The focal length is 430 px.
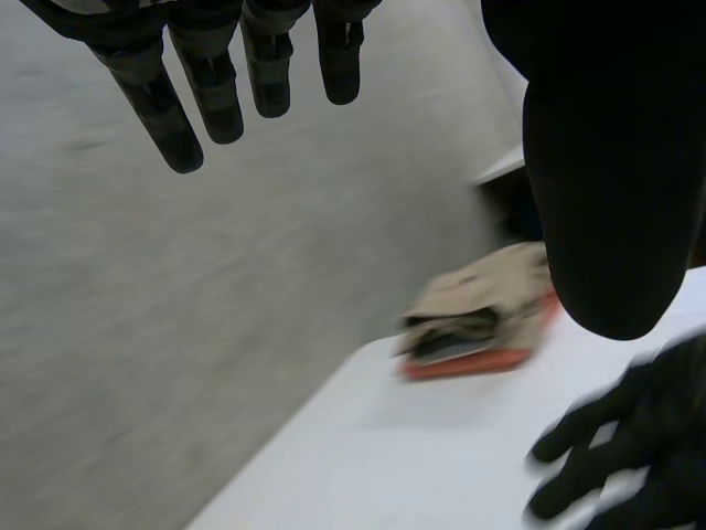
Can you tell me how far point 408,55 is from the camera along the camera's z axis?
1.578 m

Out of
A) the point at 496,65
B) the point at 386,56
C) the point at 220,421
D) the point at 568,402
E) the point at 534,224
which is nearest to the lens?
the point at 568,402

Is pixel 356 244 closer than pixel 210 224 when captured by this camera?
No

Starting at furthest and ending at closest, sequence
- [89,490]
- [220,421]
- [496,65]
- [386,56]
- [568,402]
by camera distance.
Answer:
[496,65], [386,56], [220,421], [89,490], [568,402]

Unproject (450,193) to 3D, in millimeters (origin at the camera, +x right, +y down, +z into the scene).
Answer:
(340, -264, 1527)

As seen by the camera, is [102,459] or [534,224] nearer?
[102,459]

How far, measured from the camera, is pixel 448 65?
1845 millimetres

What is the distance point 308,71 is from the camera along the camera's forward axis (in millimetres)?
1117

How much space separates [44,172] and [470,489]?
68.0 centimetres

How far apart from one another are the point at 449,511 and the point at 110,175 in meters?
0.661

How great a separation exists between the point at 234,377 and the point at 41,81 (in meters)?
0.541

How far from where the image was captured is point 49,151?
2.031ft

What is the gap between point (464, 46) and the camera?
207.1 centimetres

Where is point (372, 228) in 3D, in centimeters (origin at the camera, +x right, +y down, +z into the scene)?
(4.8, -10.7, 114.1)

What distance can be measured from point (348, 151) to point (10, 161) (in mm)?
744

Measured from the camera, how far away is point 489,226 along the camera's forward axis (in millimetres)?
1713

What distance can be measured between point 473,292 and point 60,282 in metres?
0.570

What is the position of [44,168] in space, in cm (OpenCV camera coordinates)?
(-43.9, -14.2, 60.9)

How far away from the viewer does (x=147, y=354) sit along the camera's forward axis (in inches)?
25.33

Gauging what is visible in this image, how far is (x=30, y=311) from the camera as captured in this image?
0.552m

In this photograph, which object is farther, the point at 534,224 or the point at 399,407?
the point at 534,224

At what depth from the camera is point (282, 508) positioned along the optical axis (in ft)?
1.776

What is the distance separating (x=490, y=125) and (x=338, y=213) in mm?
1314
